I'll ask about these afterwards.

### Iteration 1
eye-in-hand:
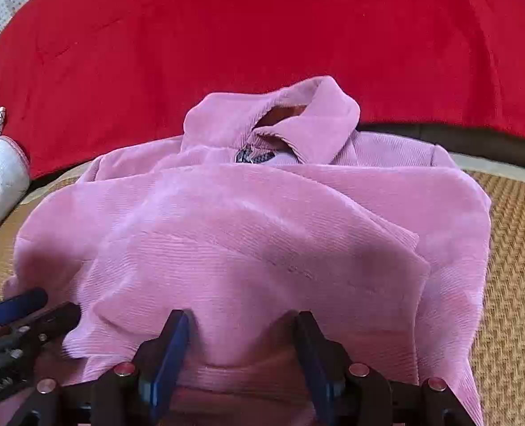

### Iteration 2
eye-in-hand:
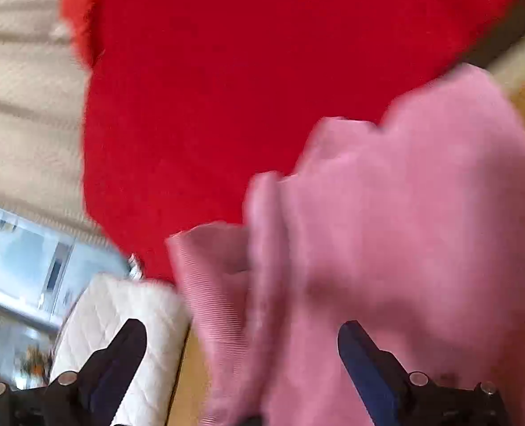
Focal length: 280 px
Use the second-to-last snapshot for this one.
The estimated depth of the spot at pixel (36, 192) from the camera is 41.6 cm.
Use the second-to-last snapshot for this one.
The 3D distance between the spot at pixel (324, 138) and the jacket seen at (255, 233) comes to 13.5 cm.
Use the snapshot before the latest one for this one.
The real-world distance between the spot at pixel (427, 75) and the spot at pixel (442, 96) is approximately 2.8 cm.
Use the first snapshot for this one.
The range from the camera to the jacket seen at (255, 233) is 12.6 cm.
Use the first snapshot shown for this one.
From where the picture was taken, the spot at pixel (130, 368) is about 6.9 cm away.
